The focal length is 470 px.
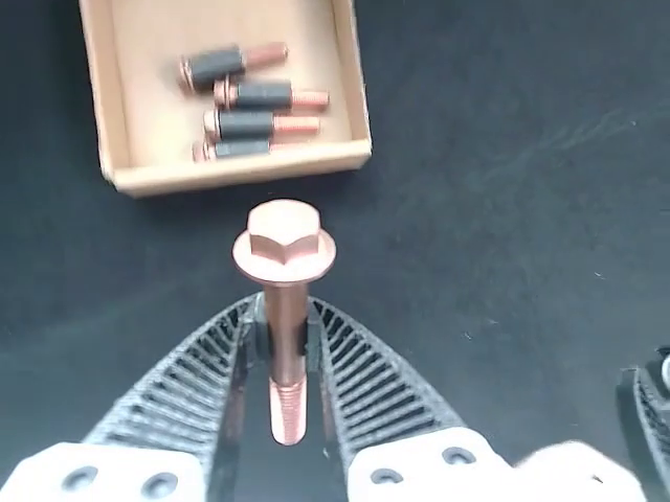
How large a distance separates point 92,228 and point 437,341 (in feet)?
0.754

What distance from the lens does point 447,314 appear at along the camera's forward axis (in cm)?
32.3

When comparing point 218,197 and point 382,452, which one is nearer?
point 382,452

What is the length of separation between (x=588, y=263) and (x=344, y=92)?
211mm

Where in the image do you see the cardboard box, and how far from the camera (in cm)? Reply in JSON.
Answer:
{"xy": [353, 94], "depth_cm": 30.9}

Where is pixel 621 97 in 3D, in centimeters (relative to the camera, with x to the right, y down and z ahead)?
(22.2, -11.0, 35.8)

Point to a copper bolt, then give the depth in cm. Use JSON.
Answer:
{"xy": [284, 252], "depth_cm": 10.2}

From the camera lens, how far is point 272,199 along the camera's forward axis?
310 mm

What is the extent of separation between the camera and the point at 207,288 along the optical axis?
295 millimetres

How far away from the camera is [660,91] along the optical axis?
1.193 ft

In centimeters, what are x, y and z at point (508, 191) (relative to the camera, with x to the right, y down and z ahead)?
(13.0, -3.7, 33.8)

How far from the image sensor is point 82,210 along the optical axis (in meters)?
0.287

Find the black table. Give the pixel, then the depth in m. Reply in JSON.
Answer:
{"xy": [503, 157], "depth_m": 0.339}

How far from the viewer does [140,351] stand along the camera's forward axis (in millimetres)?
285

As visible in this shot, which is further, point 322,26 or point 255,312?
point 322,26

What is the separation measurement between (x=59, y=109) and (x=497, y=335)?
317 mm

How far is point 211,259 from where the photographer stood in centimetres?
29.7

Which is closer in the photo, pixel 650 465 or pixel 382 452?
pixel 382 452

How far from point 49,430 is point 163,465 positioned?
0.831 ft

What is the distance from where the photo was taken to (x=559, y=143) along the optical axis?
1.139ft
